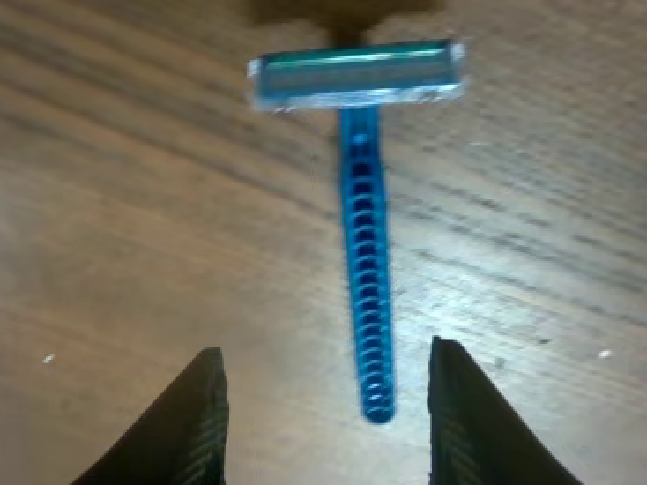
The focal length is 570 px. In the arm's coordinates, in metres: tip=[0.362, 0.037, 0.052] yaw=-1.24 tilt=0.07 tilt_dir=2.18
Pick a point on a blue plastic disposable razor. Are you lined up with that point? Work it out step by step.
Blue plastic disposable razor: pixel (364, 242)
Spot straight below the gripper: (321, 203)
Gap right in the image ≈ 0.012 m
Gap up in the image ≈ -0.006 m
Image right, in the arm's axes = (cos(yaw), sin(yaw)) = (cos(-1.24), sin(-1.24)) = (0.325, -0.946)
Image up, in the arm's axes = (-sin(yaw), cos(yaw)) = (0.946, 0.325)
Move = gap right * image right + gap up * image up = 0.012 * (0.325, -0.946) + (-0.006) * (0.946, 0.325) = (-0.002, -0.013) m
New position = tip + move = (0.362, 0.037) + (-0.002, -0.013) = (0.360, 0.024) m
Length of the move = sqrt((-0.002)^2 + (-0.013)^2) = 0.013 m
Lined up (within 0.02 m)? 0.013 < 0.02, so yes
